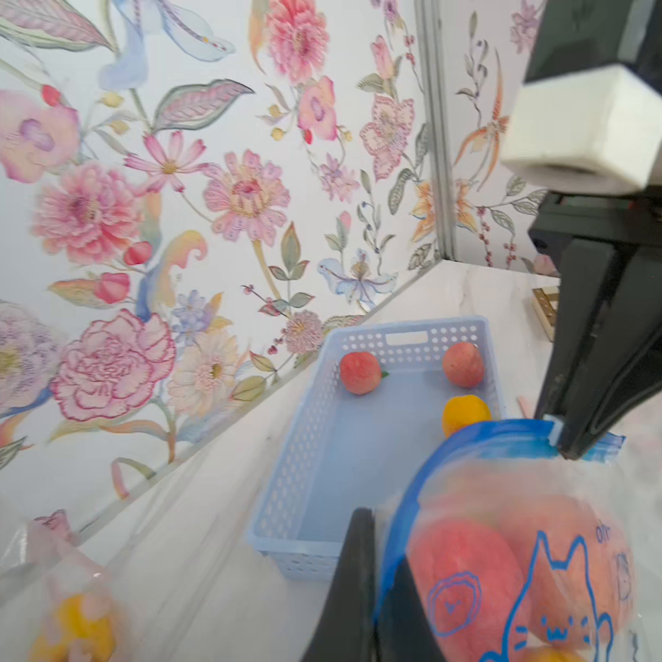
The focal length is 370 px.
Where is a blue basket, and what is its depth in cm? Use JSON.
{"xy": [360, 442], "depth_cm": 51.2}
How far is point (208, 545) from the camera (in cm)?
43.6
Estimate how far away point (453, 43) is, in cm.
76.4
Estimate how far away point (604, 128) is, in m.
0.080
